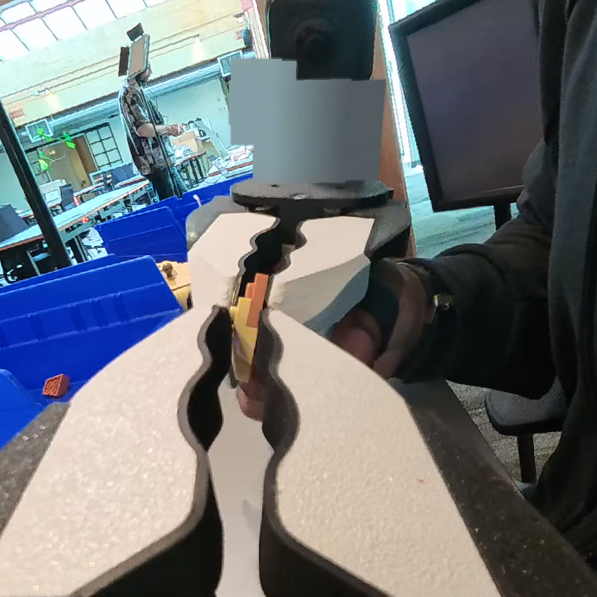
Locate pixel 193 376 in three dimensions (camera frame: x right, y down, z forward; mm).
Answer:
(-21, 15, 98)

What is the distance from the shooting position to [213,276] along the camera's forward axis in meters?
0.167

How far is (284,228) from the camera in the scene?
0.775ft

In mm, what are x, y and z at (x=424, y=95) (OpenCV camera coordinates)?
(192, -321, 928)

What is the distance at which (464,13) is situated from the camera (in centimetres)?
82.9

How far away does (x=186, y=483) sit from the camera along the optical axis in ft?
0.242

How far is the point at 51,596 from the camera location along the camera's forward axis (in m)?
0.056

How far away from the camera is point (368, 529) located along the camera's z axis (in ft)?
0.228

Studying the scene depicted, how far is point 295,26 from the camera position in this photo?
232 mm

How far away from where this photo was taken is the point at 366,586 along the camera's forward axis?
0.062 metres

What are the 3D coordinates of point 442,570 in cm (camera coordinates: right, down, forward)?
(1.8, 3.5, 6.5)

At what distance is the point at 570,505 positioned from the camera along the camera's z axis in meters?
0.268
